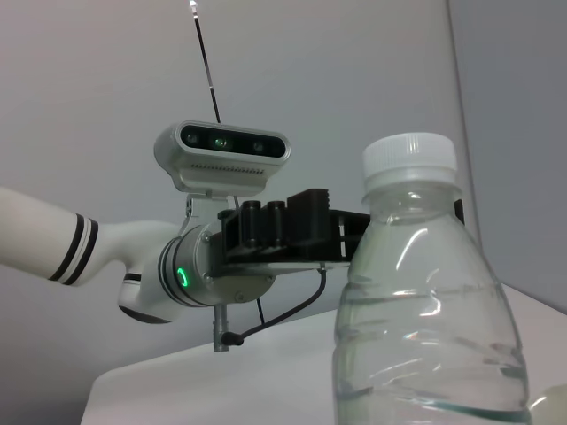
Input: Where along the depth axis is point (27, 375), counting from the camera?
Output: It's roughly 0.759 meters from the lens.
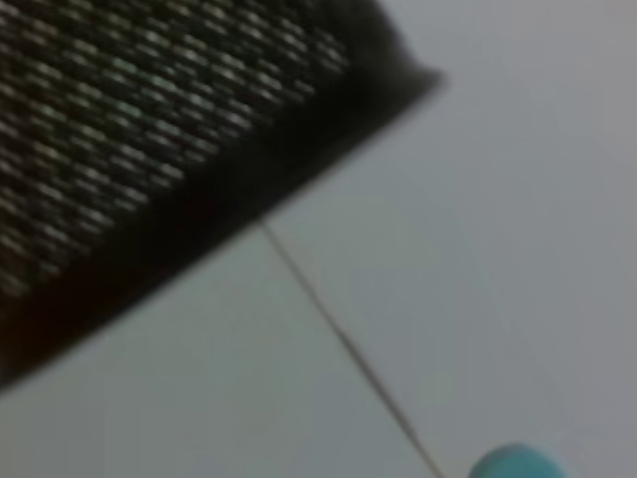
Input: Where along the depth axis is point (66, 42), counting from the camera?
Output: It's roughly 0.176 meters from the lens.
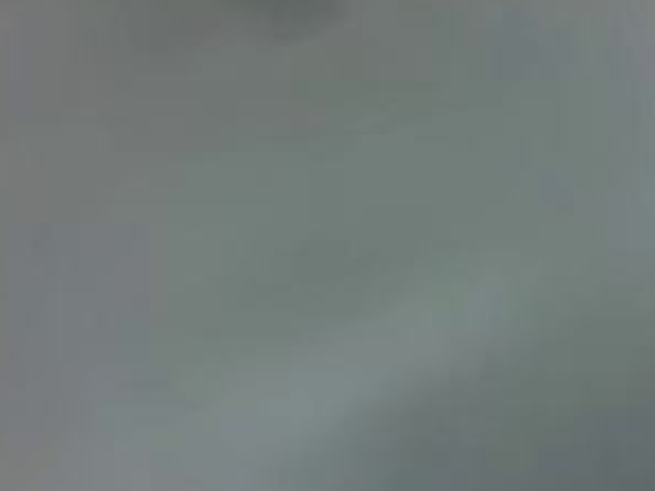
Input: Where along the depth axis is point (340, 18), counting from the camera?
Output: It's roughly 0.223 meters from the lens.
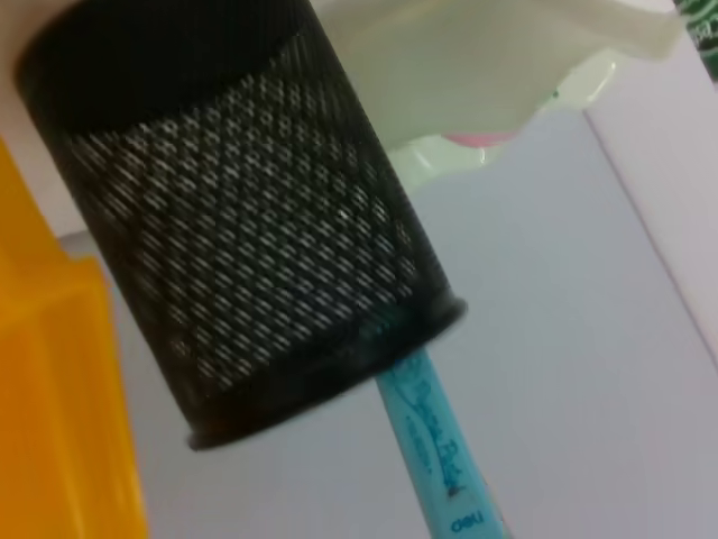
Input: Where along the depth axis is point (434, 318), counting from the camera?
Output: It's roughly 0.167 meters from the lens.
